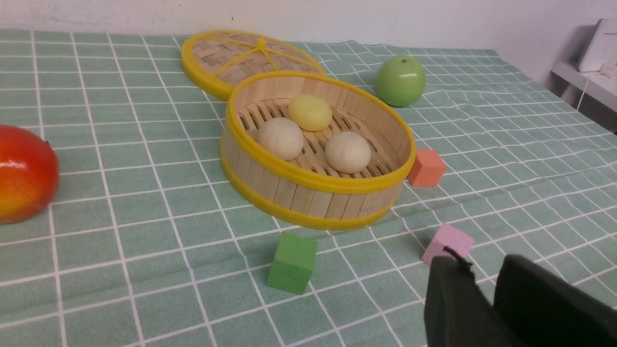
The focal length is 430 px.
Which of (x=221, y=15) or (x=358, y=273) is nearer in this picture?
(x=358, y=273)

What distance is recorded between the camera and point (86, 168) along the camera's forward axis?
43.1 cm

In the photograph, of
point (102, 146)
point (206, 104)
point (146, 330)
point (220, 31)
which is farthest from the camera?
point (220, 31)

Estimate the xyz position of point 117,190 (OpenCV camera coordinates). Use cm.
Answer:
(-18.5, 1.1, 41.9)

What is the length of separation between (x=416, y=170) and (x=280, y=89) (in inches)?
7.93

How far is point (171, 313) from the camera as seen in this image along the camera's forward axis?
1.107 feet

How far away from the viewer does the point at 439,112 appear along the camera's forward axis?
74.2cm

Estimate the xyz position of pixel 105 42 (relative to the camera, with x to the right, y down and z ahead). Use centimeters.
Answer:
(-29.5, -19.7, 63.0)

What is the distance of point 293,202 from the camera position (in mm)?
431

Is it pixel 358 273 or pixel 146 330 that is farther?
pixel 358 273

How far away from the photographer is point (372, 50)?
34.81 inches

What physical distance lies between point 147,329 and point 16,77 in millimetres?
374

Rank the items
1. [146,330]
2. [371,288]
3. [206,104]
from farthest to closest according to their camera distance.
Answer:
[206,104] → [371,288] → [146,330]

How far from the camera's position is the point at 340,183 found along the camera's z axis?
1.358 feet

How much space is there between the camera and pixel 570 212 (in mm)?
597

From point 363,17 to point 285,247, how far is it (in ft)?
2.056

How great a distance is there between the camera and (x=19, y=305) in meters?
0.312

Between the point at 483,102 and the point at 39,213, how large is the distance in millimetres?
735

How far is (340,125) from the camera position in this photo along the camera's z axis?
56.8 centimetres

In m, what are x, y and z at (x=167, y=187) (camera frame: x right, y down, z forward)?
(-0.144, 0.008, 0.440)

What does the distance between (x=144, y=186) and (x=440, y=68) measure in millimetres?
685

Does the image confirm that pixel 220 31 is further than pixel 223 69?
Yes

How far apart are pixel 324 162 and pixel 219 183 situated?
11.9 cm
